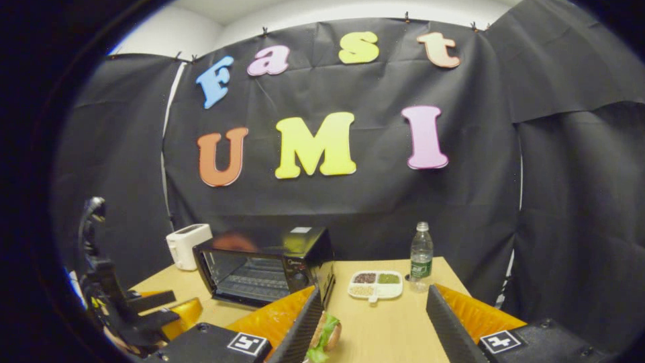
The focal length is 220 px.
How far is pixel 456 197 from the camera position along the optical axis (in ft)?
2.453

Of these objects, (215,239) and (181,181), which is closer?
(215,239)

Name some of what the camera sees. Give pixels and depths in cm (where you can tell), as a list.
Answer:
- food [323,337]: 26.5 cm
- oven [262,263]

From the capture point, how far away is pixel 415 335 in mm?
318

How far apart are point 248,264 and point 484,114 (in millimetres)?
1145

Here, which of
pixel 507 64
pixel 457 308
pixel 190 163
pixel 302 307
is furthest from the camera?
pixel 190 163

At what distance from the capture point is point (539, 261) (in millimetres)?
446

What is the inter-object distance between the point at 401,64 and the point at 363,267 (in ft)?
3.240

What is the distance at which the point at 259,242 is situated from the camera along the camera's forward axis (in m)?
0.532

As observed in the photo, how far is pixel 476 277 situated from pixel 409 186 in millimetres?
598

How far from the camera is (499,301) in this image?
66.0 cm

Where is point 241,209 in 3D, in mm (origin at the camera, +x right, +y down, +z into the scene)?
(-397, 142, 1000)

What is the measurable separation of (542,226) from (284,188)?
1088 millimetres

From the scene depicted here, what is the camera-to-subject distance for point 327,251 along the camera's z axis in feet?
1.983

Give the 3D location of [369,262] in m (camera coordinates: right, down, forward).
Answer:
(0.175, 0.357, 0.776)

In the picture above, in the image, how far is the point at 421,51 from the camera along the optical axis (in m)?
0.770

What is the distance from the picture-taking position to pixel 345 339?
347 mm

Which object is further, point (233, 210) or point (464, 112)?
point (233, 210)
